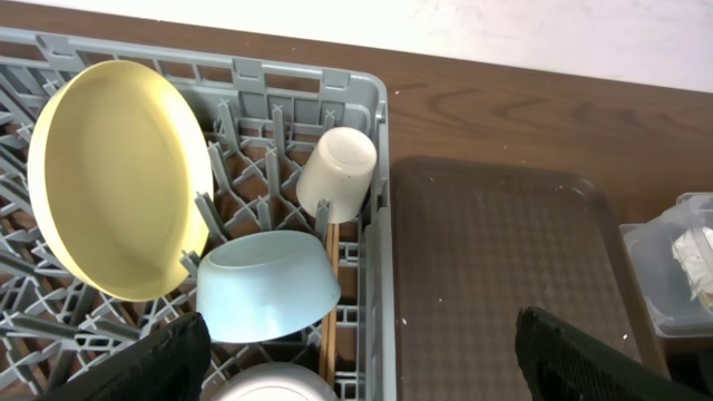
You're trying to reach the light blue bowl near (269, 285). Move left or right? left
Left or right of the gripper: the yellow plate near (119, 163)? left
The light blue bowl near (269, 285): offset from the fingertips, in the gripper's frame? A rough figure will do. 62 millimetres to the left; 92 millimetres down; 130 millimetres forward
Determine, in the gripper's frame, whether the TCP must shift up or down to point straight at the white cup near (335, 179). down
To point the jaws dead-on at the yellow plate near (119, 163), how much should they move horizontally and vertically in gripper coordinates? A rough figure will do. 188 millimetres to the left; 25 millimetres down
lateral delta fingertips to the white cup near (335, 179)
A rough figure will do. 20 millimetres to the left
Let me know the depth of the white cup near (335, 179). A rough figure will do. 335 millimetres
